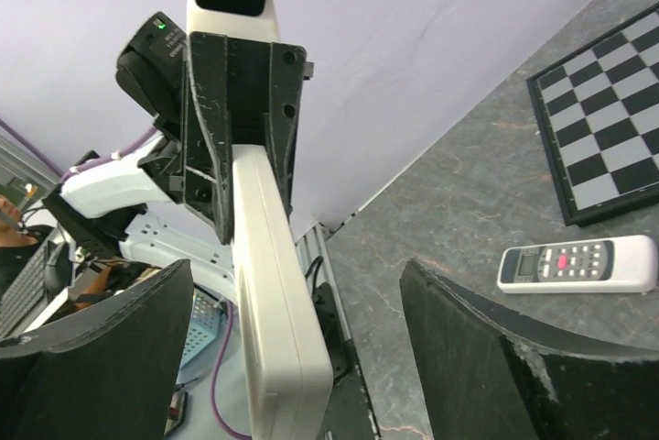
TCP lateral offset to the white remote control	Right: 0.28 m.
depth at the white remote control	0.35 m.
